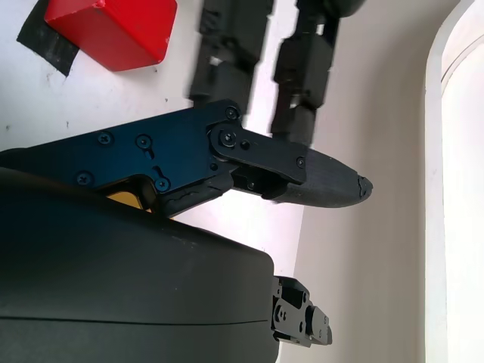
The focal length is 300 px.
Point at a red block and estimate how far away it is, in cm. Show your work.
Position in the image: (125, 34)
Opposite edges: (63, 35), (170, 35)
Apparent span = 170 - 63 = 107 px
Actual span ≈ 6.1 cm
Distance from the camera = focal length · actual span / apparent span = 300 · 6.1 / 107 = 17.1 cm
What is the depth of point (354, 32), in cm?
101.6
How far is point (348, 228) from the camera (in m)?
0.840
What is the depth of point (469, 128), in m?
0.898
